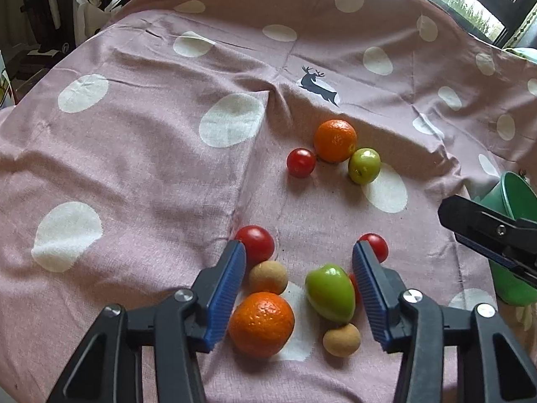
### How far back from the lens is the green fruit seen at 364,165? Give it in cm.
24.8 cm.

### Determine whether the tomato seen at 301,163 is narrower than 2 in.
Yes

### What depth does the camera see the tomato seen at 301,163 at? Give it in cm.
Its depth is about 23.3 cm.

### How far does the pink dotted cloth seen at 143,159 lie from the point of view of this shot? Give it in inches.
Looks like 7.5 in.

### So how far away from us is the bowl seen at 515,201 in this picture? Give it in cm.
The bowl seen at 515,201 sits about 30.0 cm away.

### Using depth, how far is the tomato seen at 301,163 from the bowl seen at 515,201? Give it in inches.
Roughly 13.7 in.

